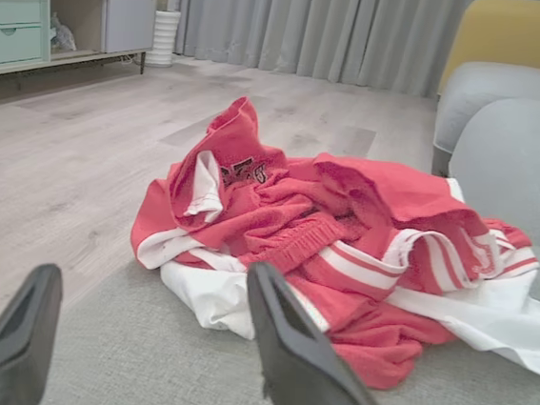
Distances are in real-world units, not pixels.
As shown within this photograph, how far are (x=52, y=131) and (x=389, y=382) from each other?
175.4 centimetres

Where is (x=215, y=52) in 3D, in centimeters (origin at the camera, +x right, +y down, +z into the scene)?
(-46.8, -127.1, 406.5)

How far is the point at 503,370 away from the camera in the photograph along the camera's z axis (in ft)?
0.952

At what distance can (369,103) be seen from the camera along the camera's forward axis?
3175mm

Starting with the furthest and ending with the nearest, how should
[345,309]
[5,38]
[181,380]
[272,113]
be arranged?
[272,113]
[5,38]
[345,309]
[181,380]

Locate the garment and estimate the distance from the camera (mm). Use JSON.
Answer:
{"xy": [353, 261], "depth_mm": 286}

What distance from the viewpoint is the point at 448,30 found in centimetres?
363.9

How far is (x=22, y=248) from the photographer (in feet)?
3.162

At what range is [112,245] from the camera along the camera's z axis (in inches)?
41.79

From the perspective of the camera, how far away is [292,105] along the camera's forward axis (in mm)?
2824

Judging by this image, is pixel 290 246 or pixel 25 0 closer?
pixel 290 246

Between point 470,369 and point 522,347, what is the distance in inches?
1.24

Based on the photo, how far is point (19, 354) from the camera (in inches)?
2.71

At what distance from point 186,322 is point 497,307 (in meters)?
0.193

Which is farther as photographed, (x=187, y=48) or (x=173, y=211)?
(x=187, y=48)

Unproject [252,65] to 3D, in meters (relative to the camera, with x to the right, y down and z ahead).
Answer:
(-0.158, -1.136, 4.039)

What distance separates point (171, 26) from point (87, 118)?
166.7 centimetres

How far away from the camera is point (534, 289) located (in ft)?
1.282
